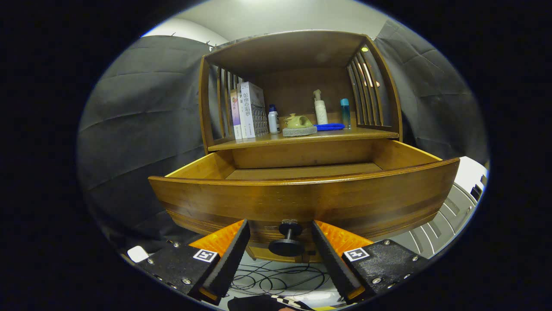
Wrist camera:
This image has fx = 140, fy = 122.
**By how much does the camera's distance to the blue bottle at x=345, y=111 exceed its distance to the spot at pixel x=218, y=204?
1: 13.7 inches 2: 20.5 inches**
1

**How much more distant than the spot at pixel x=226, y=87 is the white pump bottle at x=320, y=108?
1: 6.1 inches 2: 3.0 inches 3: 12.5 inches 4: 25.5 inches**
2

**Depth of the wooden drawer at x=302, y=197 from the viewer?
1: 9.9 inches 2: 5.2 inches**
2

**Which sits further from the lens, the small white bottle at x=272, y=119 or the spot at pixel x=288, y=128?
1: the spot at pixel x=288, y=128 2: the small white bottle at x=272, y=119**
2

**From this vantage point, how far off is the spot at pixel x=256, y=65?
1: 11.8 inches 2: 18.7 inches**
2

**Need depth of the countertop stand books at x=247, y=110 from the camera.
1: 4.0 inches 2: 1.9 inches 3: 18.5 inches 4: 8.6 inches**
3

